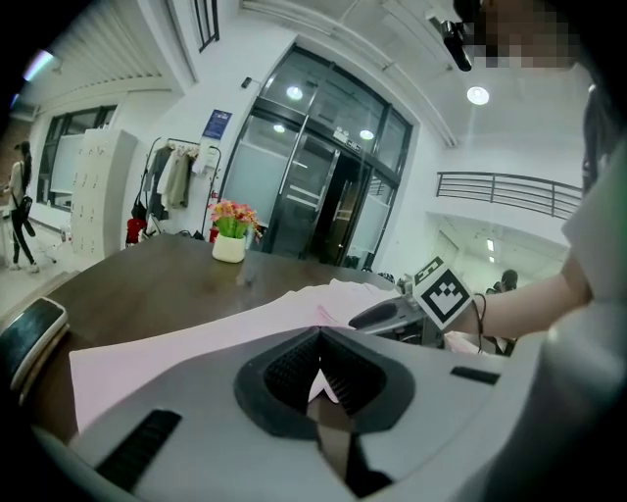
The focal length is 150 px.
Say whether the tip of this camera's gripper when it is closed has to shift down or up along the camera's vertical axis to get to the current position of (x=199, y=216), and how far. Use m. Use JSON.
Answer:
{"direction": "up", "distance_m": 0.579}

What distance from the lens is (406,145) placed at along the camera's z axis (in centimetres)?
299.4

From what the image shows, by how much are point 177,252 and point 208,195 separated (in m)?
1.673

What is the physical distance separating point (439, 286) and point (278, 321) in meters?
0.261

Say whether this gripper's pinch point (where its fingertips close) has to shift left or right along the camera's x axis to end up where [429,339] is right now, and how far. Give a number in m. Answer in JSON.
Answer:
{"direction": "right", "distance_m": 0.149}

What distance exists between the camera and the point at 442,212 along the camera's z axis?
3.061 metres

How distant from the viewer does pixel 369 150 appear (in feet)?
9.134

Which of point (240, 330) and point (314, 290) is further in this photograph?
point (314, 290)

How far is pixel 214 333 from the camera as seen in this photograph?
0.174 meters

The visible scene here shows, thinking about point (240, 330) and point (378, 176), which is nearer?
point (240, 330)

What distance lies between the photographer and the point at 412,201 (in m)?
3.161

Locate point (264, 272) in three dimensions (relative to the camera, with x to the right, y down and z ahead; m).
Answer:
(-0.166, 0.059, 0.454)

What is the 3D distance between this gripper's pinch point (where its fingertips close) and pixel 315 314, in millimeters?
215

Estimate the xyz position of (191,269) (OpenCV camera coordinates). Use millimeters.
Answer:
(-315, 39, 308)

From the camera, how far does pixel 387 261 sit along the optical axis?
3.395 m

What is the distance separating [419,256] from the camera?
391.0cm

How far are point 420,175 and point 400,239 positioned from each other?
1748 mm

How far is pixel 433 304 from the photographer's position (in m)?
0.157

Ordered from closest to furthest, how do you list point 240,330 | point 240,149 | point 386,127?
point 240,330, point 240,149, point 386,127

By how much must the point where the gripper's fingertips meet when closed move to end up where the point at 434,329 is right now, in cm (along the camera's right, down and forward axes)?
(15.4, 5.2, 4.8)

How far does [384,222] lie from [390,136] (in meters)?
2.171

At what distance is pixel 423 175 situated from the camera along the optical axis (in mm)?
3062

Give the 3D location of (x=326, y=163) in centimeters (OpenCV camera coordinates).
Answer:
(19.1, -167.3, 249.2)

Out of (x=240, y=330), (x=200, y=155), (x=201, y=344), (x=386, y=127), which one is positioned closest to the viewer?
(x=201, y=344)

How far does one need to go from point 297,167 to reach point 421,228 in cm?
356.9

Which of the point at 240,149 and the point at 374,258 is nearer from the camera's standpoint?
the point at 240,149

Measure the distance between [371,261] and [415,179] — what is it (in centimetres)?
232.7
